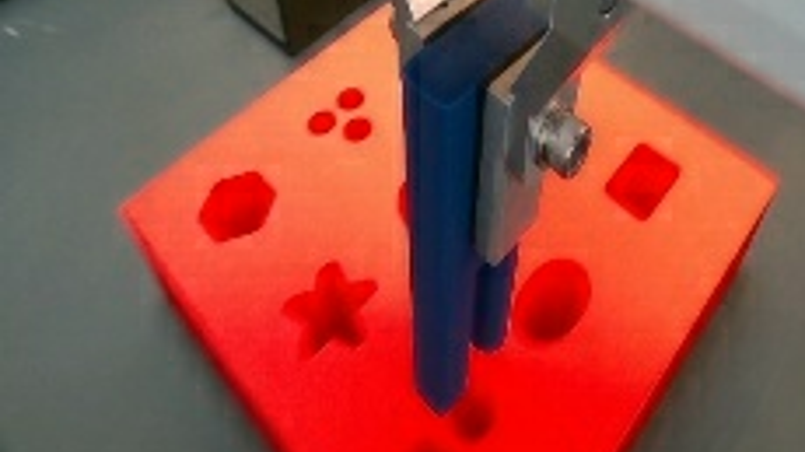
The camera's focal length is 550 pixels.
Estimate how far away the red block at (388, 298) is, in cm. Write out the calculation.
Physical span ≈ 23.4 cm
Edges: (173, 168), (628, 443)
Span in the image = √((628 − 173)² + (443 − 168)²) = 532 px
Depth = focal length × physical span ÷ span in the image = 550 × 23.4 ÷ 532 = 24.2 cm
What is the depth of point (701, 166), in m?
0.27
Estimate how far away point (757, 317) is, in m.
0.29
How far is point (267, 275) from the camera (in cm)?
24.3
